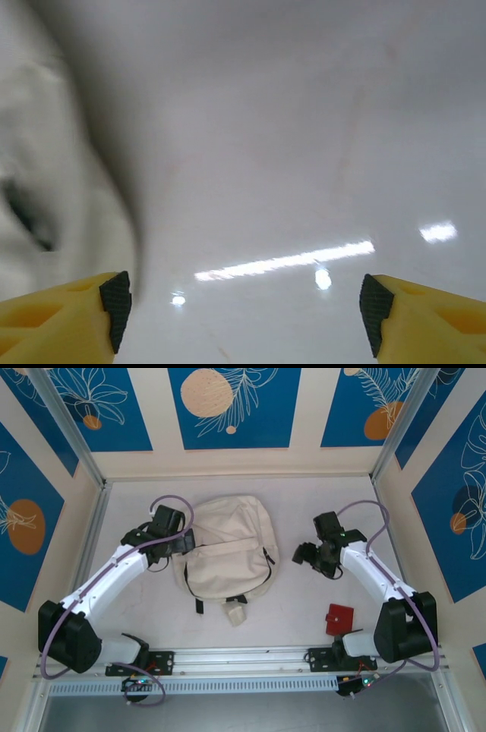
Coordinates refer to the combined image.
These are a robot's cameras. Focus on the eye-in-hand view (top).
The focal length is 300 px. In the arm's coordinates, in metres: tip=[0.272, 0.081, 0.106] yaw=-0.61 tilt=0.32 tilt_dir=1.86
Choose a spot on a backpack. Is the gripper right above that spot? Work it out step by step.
Backpack: at (45, 188)
Spot straight below the gripper: (283, 200)
Offset right in the picture ≈ -0.129 m
Offset up in the picture ≈ 0.009 m
Picture right, in the arm's axes = (cos(yaw), sin(yaw)) = (cos(-0.61), sin(-0.61)) = (0.820, -0.573)
Picture up, in the arm's axes = (-sin(yaw), cos(yaw)) = (0.573, 0.820)
Move = offset right · picture right + offset up · picture up = -0.129 · (0.820, -0.573) + 0.009 · (0.573, 0.820) = (-0.101, 0.081) m
Target = tip + move = (0.272, 0.081) + (-0.101, 0.081) = (0.171, 0.162) m
Distance to move = √((-0.101)² + 0.081²) = 0.129 m
Lined up (within 0.02 m)? 0.129 ≥ 0.02, so no
